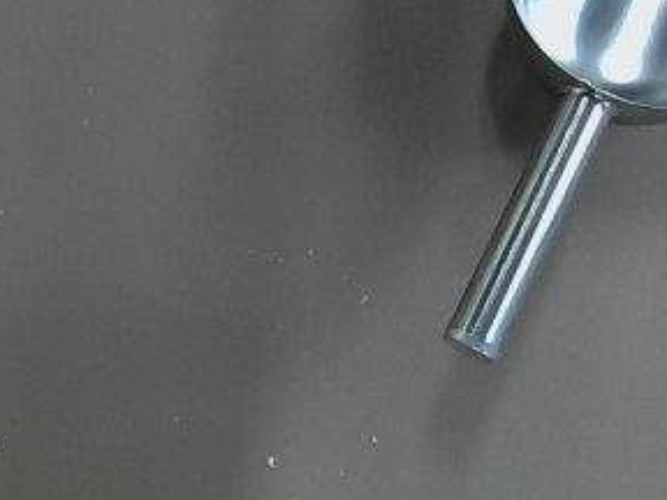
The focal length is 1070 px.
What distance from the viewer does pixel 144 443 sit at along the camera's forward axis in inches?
15.11

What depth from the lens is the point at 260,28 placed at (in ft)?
1.297

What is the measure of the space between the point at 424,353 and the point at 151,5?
16.3cm

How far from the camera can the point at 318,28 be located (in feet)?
1.296

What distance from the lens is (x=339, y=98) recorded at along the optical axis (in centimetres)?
39.3

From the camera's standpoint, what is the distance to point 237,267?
388 mm

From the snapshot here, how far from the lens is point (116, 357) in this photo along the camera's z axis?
1.268 ft

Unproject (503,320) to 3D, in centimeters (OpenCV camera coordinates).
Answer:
(5.2, 2.2, 33.0)

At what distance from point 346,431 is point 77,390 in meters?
0.096

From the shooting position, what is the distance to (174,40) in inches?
15.57

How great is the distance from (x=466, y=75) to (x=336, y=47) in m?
0.049

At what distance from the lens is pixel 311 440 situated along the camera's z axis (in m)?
0.383

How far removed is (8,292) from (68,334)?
0.026 m

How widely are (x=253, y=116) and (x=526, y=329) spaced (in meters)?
0.126

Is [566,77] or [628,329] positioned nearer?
[566,77]

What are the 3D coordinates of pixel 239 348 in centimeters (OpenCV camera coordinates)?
(-3.3, 3.5, 38.6)

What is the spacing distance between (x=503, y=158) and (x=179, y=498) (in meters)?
0.167

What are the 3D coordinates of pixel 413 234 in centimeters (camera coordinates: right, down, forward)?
(2.9, -0.6, 38.8)

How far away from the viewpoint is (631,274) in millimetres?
385

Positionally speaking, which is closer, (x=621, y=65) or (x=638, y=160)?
(x=621, y=65)

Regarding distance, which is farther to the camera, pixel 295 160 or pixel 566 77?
pixel 295 160
